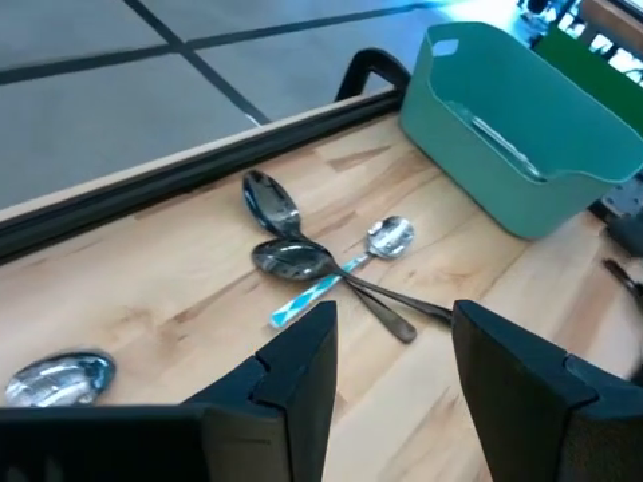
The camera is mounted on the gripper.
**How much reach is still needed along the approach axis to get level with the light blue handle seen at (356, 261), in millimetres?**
Looks like 269 millimeters.

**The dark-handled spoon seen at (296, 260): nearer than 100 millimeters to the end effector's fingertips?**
Nope

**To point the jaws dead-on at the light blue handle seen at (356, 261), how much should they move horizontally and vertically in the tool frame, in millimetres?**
Aligning the claw with the light blue handle seen at (356, 261) in the tool frame takes 11 millimeters to the left and 93 millimeters down.

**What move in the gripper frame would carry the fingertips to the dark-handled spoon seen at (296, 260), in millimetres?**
Move 61 millimeters to the left, 80 millimeters down and 240 millimeters forward.

